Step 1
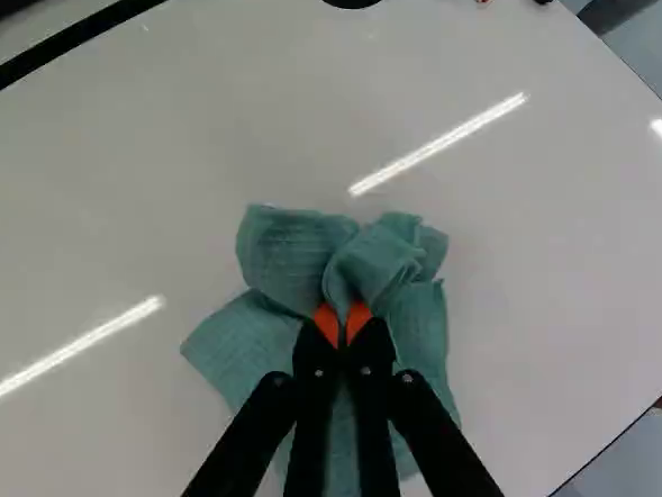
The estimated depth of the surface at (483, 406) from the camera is 19.2 centimeters.
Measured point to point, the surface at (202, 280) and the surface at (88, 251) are 10.8 centimeters apart.
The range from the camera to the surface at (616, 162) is 24.0 centimeters.
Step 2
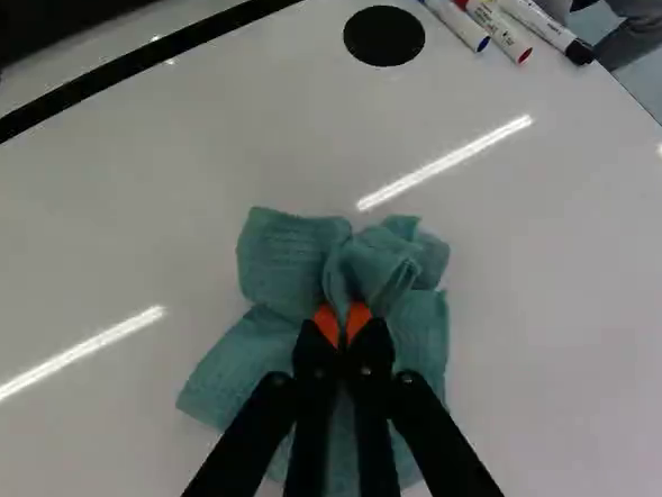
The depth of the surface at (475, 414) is 19.1 centimeters.
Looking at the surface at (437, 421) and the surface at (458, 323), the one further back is the surface at (458, 323).
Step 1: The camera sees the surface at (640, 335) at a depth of 19.8 centimeters.
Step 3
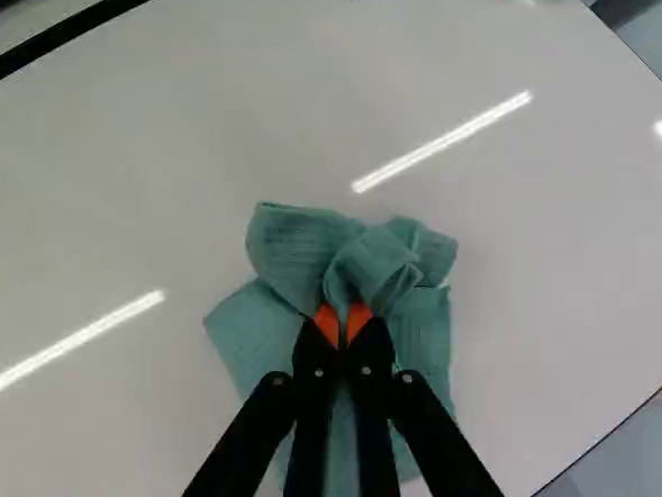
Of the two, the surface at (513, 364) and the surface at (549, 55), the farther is the surface at (549, 55).
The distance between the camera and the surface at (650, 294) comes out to 20.6 centimeters.
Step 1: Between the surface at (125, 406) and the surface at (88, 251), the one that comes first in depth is the surface at (125, 406).
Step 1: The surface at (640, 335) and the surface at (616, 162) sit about 15.9 centimeters from each other.
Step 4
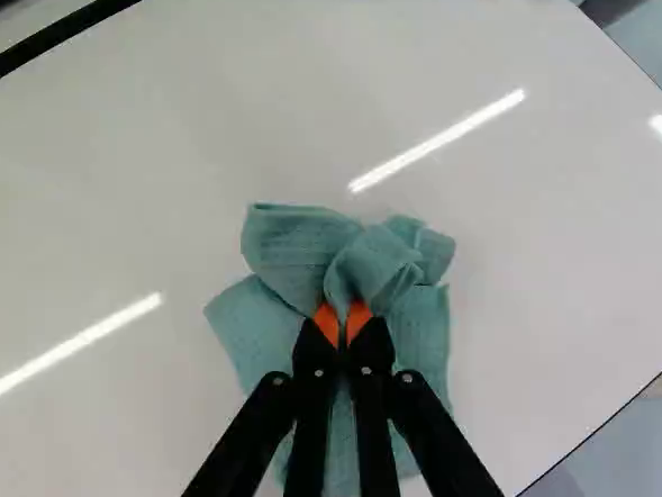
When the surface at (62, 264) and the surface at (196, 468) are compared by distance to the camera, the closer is the surface at (196, 468).
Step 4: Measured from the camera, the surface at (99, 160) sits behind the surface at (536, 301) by 5.6 centimeters.
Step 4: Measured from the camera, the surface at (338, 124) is 26.5 centimeters away.
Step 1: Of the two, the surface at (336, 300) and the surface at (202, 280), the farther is the surface at (202, 280).
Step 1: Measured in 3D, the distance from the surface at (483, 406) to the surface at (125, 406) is 27.7 centimeters.
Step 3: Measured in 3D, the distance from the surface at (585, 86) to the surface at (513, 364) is 28.8 centimeters.
